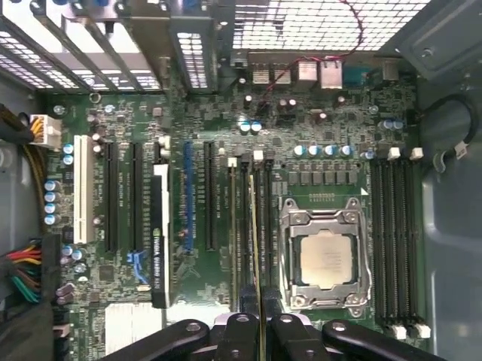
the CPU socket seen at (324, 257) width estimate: 0.075m
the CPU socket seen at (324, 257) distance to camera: 0.248m
